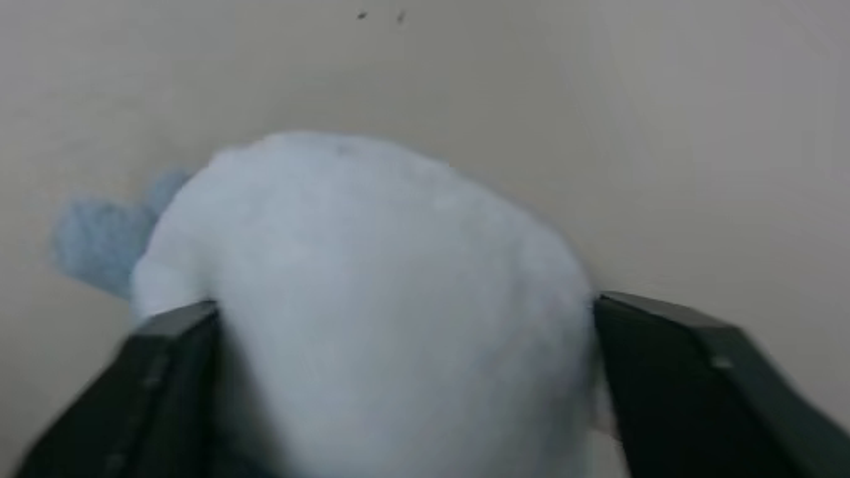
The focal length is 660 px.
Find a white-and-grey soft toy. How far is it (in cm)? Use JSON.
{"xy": [403, 415], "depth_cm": 8.2}
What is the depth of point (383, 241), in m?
0.087
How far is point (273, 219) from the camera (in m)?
0.090
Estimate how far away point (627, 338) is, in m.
0.088
